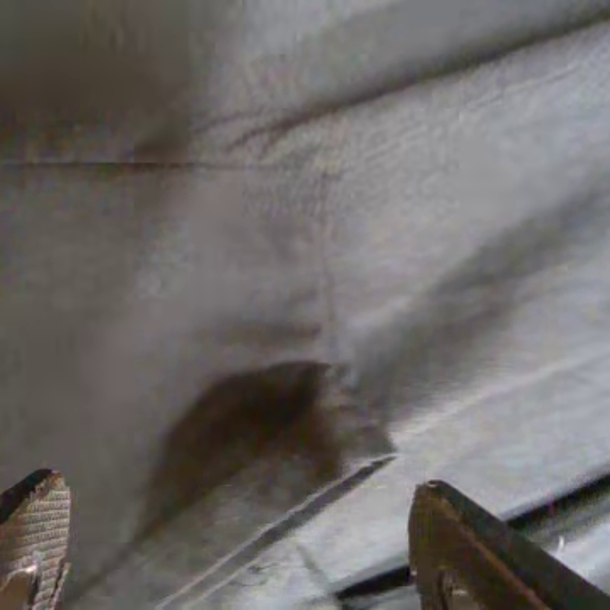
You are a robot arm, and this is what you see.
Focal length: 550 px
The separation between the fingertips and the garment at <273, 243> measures 7 cm.
